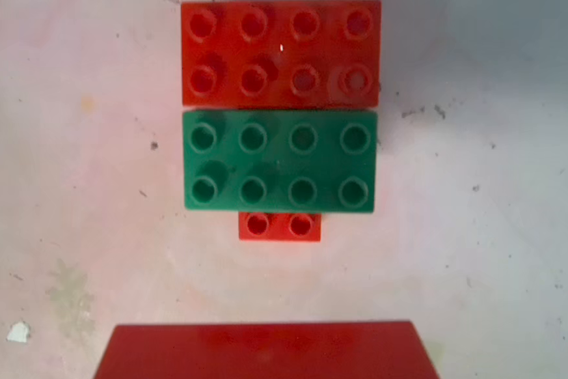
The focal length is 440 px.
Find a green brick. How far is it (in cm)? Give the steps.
Pixel: (258, 159)
Endpoints: (184, 160), (375, 162)
Size in pixels = √((375 − 184)² + (162 − 160)²) = 191 px
Actual size ≈ 6.1 cm
Depth = focal length × actual size ÷ size in pixels = 440 × 6.1 ÷ 191 = 14.1 cm
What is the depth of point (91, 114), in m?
0.187
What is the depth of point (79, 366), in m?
0.204
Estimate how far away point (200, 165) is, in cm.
14.3
